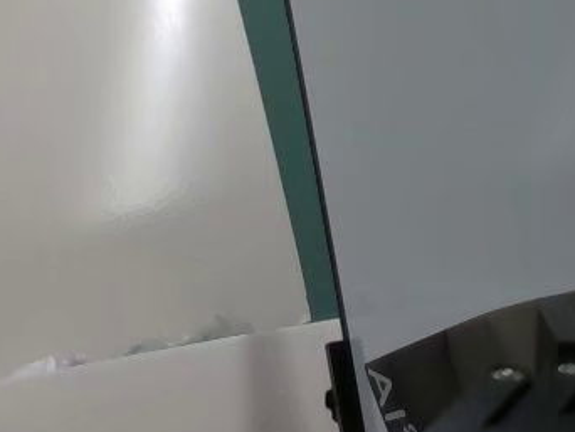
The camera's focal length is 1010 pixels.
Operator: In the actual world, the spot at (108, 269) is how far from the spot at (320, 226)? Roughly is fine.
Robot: 28 centimeters.
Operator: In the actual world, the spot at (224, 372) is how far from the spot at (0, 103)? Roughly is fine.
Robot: 52 centimeters.
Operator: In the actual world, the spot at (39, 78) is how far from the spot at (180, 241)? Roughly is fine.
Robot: 29 centimeters.
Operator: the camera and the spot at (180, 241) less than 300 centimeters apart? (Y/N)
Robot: Y.
